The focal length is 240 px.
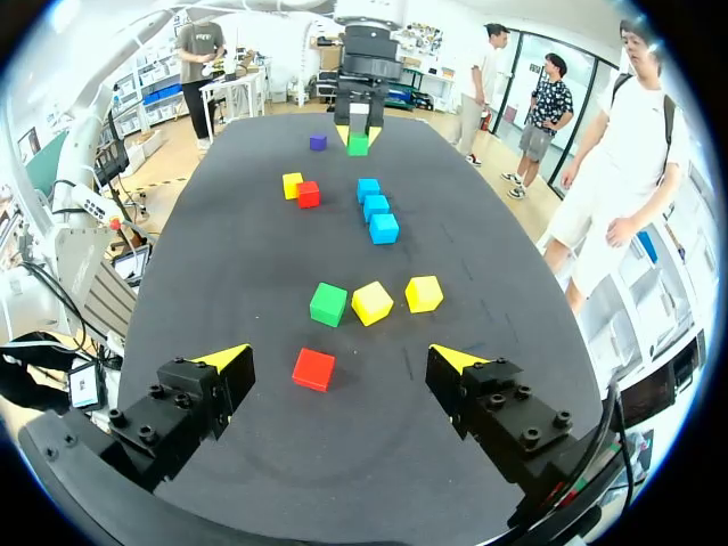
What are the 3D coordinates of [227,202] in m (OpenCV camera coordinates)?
(-0.228, -0.118, 0.345)

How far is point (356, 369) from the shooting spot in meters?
0.23

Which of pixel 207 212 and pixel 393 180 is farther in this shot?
pixel 393 180

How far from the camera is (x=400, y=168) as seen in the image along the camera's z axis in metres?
0.47

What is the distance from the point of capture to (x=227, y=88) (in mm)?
1677

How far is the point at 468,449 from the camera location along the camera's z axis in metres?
0.18

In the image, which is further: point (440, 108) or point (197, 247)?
point (440, 108)

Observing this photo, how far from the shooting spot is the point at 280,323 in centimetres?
24.2

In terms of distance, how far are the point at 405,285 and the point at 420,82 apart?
4.53 metres

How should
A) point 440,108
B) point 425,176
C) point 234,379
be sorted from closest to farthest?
point 234,379 → point 425,176 → point 440,108

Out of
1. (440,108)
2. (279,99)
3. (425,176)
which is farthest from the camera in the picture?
(440,108)

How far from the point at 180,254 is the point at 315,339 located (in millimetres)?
232

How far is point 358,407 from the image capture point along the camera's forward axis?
0.20m

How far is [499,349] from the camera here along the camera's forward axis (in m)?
0.26

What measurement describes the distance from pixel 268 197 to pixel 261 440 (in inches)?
13.63

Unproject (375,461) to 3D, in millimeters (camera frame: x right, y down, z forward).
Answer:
(13, 173, 171)

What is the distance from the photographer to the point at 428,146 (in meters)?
0.58

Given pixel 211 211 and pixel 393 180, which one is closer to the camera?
pixel 211 211

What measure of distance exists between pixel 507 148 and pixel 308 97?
128.00 inches

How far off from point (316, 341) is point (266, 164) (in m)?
0.38

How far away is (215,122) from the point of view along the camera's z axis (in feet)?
7.53

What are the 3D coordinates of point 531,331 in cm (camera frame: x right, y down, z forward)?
(23.9, 8.4, 27.5)

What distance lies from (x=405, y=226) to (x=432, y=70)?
14.834 feet
